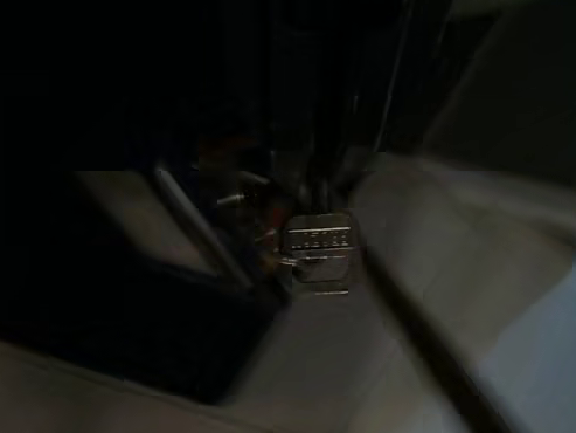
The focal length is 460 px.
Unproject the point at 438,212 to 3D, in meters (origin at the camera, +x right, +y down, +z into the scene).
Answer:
(0.301, -0.007, 0.946)

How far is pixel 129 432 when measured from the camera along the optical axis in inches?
31.48

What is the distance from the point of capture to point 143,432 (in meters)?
0.81

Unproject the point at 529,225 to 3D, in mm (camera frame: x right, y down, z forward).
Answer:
(540, 20, 1055)

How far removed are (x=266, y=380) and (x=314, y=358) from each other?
0.10m

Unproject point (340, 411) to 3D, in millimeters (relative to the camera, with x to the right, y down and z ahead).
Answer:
(110, 411, 970)

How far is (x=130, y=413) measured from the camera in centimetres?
79.2

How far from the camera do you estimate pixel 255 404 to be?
0.87 m

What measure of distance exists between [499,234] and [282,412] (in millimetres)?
599

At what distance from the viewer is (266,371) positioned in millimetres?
864

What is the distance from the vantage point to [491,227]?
101.5cm

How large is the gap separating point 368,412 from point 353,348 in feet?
0.59

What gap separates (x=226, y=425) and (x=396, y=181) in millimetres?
559

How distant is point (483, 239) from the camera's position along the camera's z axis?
1014 mm

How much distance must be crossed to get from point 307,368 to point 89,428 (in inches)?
16.03

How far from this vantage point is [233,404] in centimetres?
85.3

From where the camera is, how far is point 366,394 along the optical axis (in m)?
0.99
